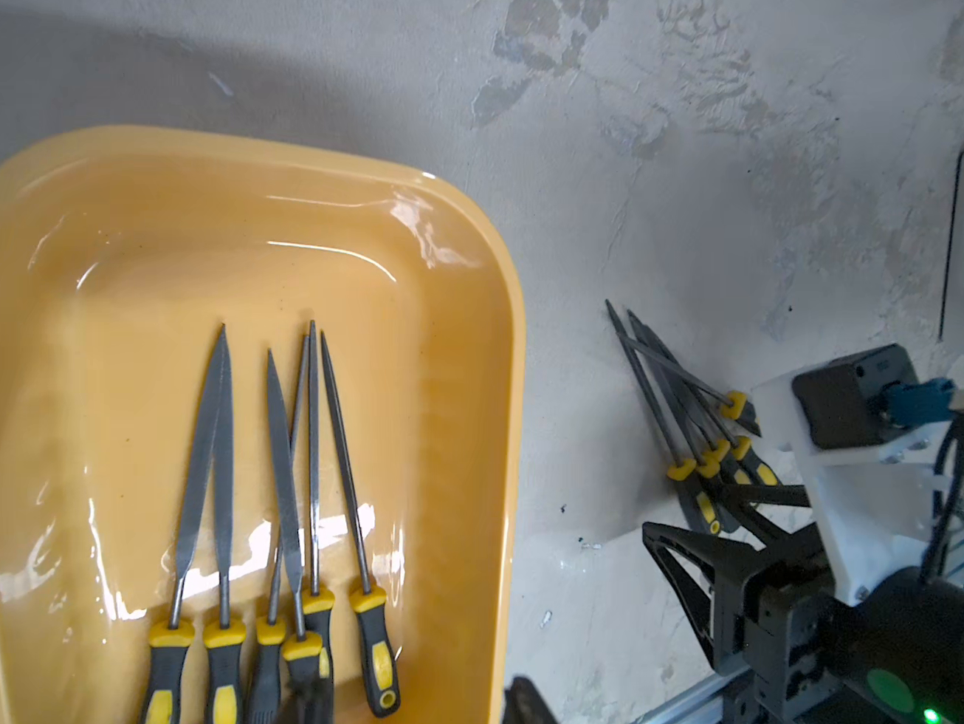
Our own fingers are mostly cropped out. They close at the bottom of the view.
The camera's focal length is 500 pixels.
the storage box at pixel (207, 275) above/below tool axis (wrist cam) (mm; use signs: + is down) ... -49
end effector tip to the loose files at pixel (711, 466) distance (mm) ... 293
the storage box at pixel (207, 275) approach depth from the jaw tips (mm) ... 132
